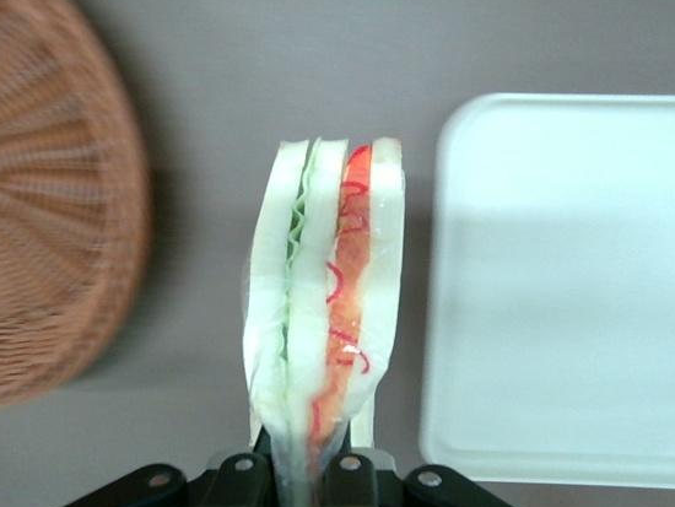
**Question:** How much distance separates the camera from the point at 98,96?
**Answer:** Depth: 24.0 centimeters.

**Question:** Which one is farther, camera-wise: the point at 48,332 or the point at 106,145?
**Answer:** I'd go with the point at 48,332.

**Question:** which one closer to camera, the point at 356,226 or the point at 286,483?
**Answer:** The point at 286,483 is closest.

